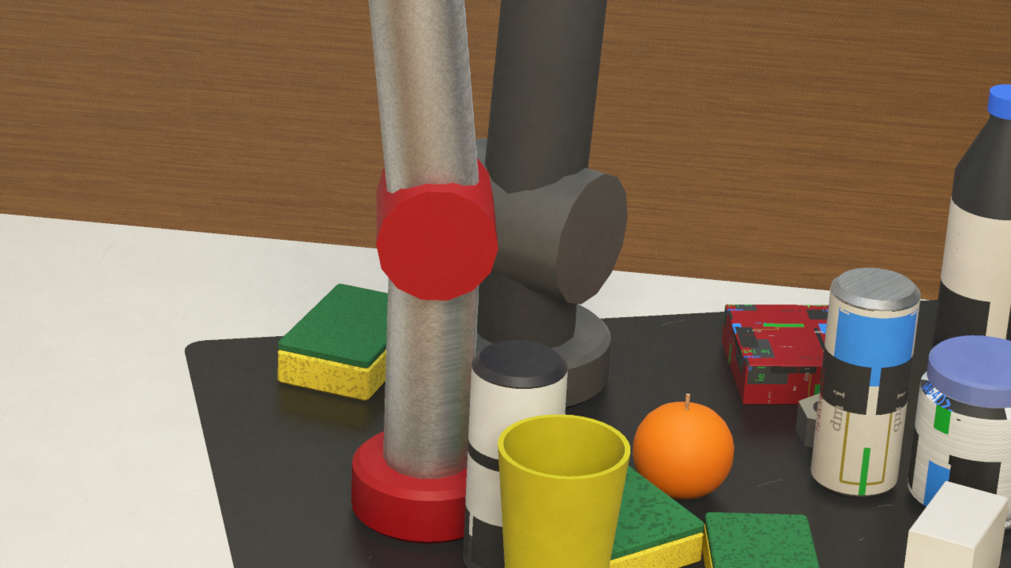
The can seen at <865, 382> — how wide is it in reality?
approx. 0.05 meters
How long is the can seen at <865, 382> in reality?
approx. 0.14 meters
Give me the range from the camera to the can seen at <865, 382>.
approx. 1.55 meters
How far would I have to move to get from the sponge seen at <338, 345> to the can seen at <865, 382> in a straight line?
approx. 0.34 meters
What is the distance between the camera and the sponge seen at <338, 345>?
approx. 1.68 meters
